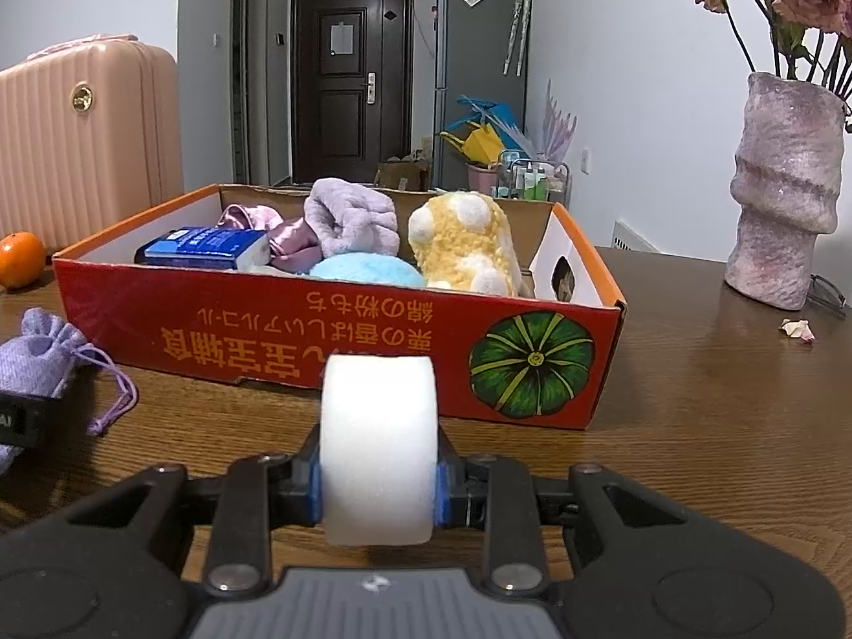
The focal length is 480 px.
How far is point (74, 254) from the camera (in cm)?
26.7
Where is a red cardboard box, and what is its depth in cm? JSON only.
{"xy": [532, 362], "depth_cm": 21.2}
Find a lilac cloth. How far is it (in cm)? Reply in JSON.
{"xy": [352, 218], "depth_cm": 35.1}
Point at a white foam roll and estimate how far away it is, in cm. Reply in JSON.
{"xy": [378, 423], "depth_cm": 11.0}
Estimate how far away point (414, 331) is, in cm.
21.8
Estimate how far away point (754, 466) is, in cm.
18.9
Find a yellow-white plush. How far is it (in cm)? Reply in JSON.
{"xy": [460, 239], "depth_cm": 26.3}
